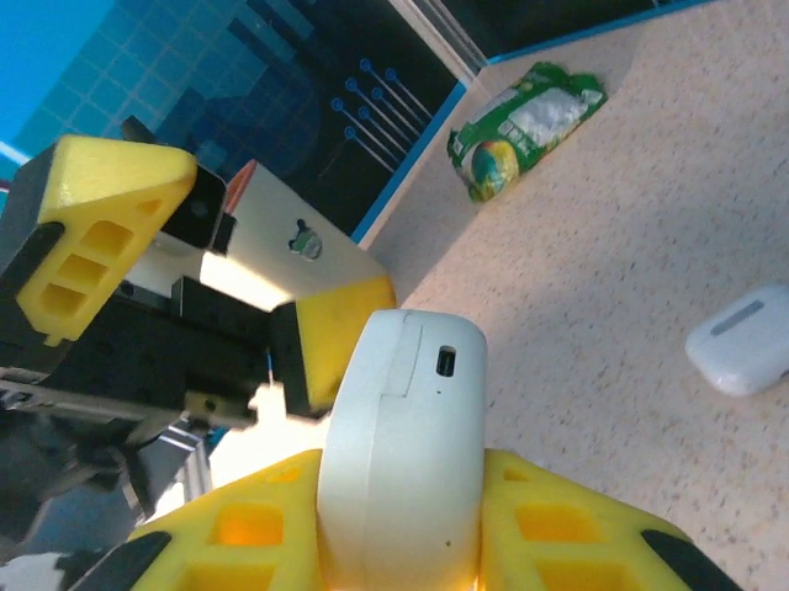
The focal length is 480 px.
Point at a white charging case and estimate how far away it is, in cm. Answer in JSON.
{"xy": [401, 456], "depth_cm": 7.3}
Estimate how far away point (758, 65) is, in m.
0.350
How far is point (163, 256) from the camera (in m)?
0.226
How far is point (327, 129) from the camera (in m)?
0.716
